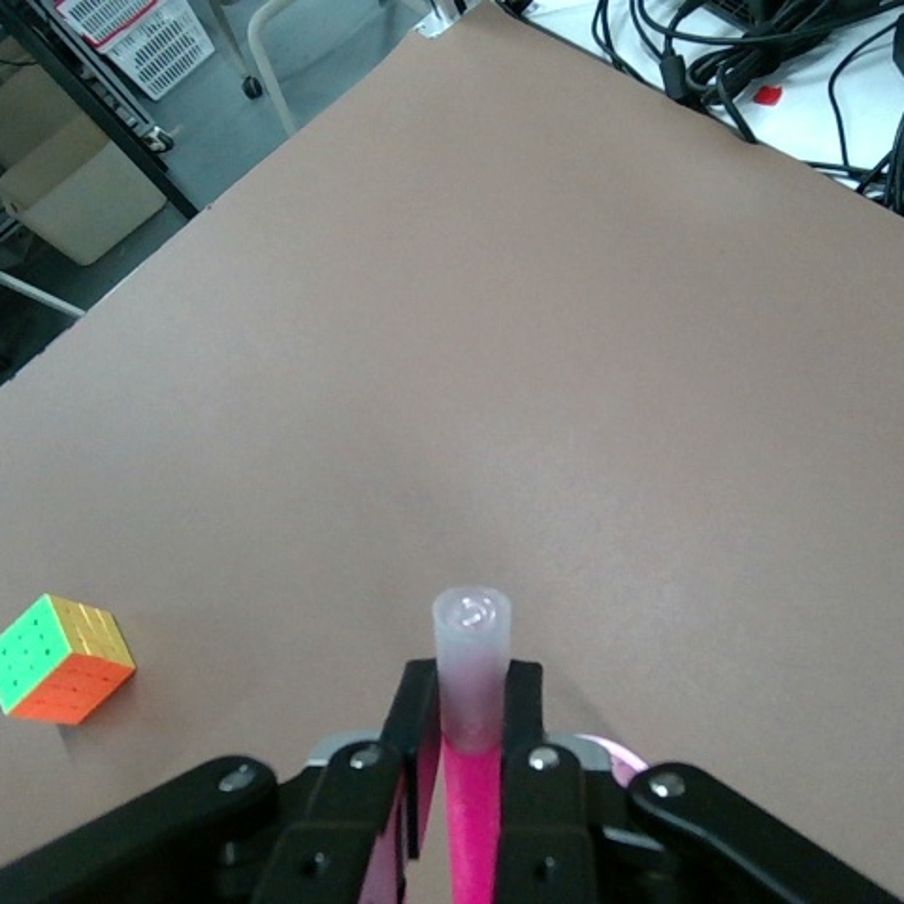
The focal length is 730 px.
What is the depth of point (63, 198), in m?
2.100
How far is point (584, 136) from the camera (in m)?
0.625
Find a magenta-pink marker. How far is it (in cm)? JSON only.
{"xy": [471, 616], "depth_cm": 14.7}
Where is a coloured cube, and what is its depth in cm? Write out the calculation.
Location: (63, 658)
Opposite edges: (15, 621), (98, 703)
Span in pixels = √((98 - 15)² + (703 - 621)²) = 117 px
Real span ≈ 8.2 cm
Distance = focal length × real span / span in pixels = 730 × 8.2 / 117 = 51.2 cm
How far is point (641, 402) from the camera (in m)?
0.498
